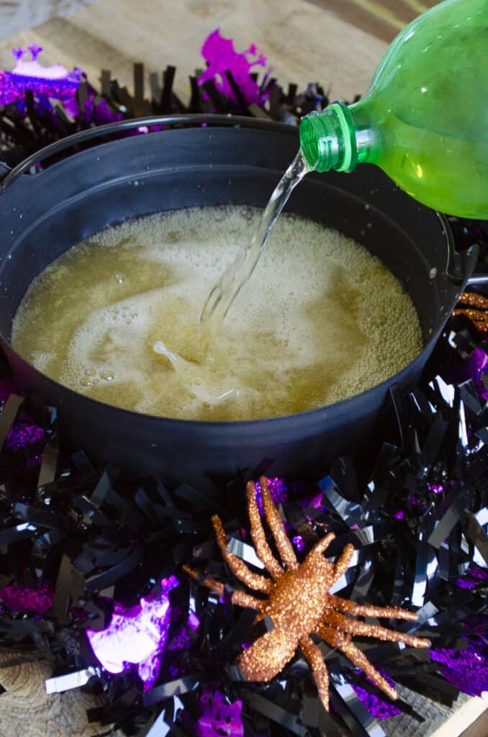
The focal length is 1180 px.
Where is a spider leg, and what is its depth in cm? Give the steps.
Position in the image: (371, 630)
Opposite edges: (324, 617), (430, 645)
Size in the image = √((430 - 324)² + (645 - 617)²) = 110 px
Physical size ≈ 4.8 cm
Distance = focal length × physical size / size in the image = 1180 × 4.8 / 110 = 51.5 cm
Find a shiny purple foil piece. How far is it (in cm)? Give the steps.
Position in the image: (136, 636)
Opposite edges: (110, 671), (176, 579)
Size in the image = √((176 - 110)² + (671 - 579)²) = 113 px
Physical size ≈ 5.0 cm
Distance = focal length × physical size / size in the image = 1180 × 5.0 / 113 = 52.2 cm
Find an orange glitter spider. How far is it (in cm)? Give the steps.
Position in the image: (301, 604)
Opposite edges: (215, 515), (390, 697)
Size in the image = √((390 - 215)² + (697 - 515)²) = 252 px
Physical size ≈ 11.0 cm
Distance = focal length × physical size / size in the image = 1180 × 11.0 / 252 = 51.5 cm
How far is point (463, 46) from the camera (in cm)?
51.5
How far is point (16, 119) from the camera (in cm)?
74.8
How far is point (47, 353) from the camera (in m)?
0.612
